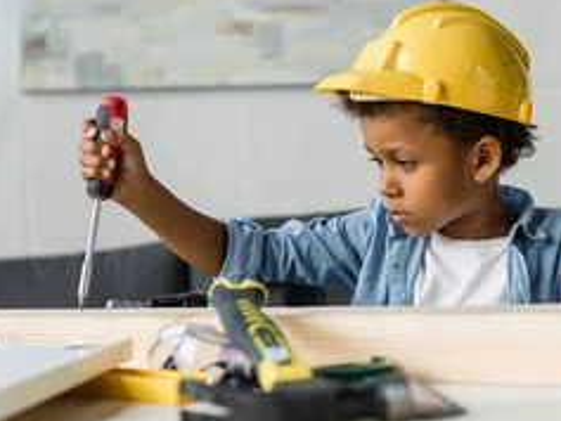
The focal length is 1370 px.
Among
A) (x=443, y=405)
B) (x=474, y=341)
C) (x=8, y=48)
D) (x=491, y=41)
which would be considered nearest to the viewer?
(x=8, y=48)

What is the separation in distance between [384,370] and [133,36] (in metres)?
2.73

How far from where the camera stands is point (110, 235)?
3.34 m

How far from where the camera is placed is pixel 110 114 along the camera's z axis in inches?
55.6

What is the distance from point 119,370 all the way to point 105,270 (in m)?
2.10

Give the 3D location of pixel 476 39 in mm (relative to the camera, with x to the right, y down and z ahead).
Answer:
(250, -218, 1728)

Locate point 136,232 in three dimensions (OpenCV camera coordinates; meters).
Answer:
(-0.35, 0.05, 3.38)

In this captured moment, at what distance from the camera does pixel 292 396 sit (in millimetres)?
609

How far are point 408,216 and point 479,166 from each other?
0.44 feet

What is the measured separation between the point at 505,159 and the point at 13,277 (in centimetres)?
132

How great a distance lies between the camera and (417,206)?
1727mm

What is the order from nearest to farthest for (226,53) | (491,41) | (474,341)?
(474,341), (491,41), (226,53)

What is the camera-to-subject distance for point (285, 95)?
339 cm

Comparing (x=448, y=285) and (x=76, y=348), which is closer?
(x=76, y=348)

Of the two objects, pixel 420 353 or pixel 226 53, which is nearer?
pixel 420 353

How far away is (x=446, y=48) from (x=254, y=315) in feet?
3.27

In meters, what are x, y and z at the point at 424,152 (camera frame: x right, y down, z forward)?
(0.18, -0.07, 1.74)

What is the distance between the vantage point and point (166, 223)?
1.68m

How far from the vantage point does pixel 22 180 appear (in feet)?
10.9

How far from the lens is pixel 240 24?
3363 millimetres

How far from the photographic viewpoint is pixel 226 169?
133 inches

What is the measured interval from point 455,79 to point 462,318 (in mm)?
954
